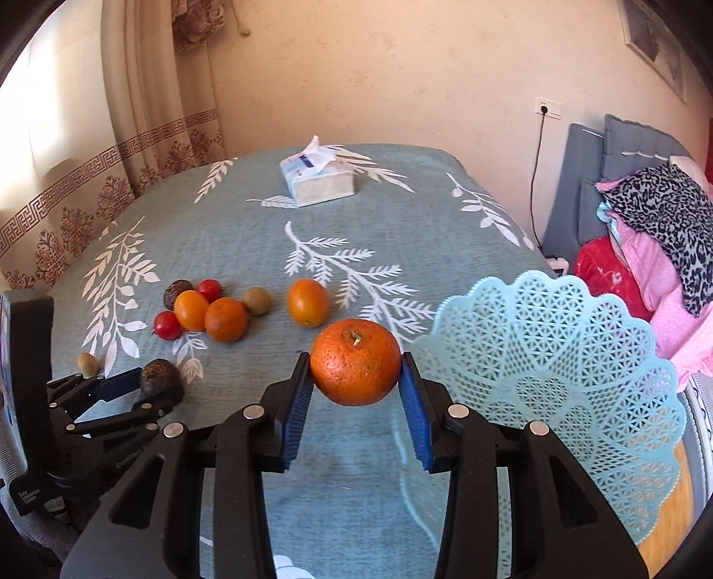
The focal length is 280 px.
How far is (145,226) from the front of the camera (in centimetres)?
40.7

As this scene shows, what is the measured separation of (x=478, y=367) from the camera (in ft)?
0.593

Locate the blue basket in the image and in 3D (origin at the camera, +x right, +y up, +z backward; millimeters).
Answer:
(557,370), at (165, -63, -170)

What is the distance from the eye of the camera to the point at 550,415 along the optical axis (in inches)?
5.72

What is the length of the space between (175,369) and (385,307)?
0.195m

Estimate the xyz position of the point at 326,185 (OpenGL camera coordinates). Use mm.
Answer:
(-39, 157, -383)

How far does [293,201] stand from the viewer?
41.1 centimetres

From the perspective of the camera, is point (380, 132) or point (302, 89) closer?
point (302, 89)

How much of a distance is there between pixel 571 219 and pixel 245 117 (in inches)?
65.88

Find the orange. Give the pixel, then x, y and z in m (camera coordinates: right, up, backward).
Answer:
(355,361), at (0.001, -0.026, -0.102)

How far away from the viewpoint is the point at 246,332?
23.3cm

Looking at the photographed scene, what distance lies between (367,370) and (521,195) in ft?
4.968

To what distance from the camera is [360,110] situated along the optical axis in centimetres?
96.8

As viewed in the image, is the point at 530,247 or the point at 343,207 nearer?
the point at 530,247

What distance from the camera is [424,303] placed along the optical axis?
0.248 metres

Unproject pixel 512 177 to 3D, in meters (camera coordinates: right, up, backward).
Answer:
(0.808, 0.586, -1.137)

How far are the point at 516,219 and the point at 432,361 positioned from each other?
1.494 meters

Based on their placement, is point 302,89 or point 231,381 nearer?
point 231,381

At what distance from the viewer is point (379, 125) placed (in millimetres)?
1015

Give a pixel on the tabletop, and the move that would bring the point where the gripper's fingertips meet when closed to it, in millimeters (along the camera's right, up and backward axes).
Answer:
(366,223), offset (16, 126, -219)
